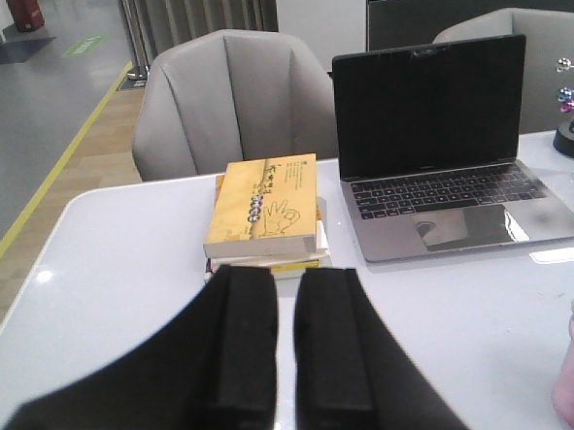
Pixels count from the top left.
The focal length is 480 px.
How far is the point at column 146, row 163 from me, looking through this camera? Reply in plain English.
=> Estimated at 99.4 centimetres.
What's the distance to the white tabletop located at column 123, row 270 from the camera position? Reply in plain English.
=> 68.2 centimetres from the camera.
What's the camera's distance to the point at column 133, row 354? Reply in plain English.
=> It's about 8.0 centimetres away.
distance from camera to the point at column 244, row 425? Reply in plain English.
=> About 7.3 centimetres.
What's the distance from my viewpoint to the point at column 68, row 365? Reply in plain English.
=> Estimated at 55.7 centimetres.
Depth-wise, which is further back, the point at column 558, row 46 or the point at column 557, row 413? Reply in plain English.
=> Probably the point at column 558, row 46.
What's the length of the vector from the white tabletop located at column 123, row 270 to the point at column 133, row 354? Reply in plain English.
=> Best guess: 63.8 centimetres.
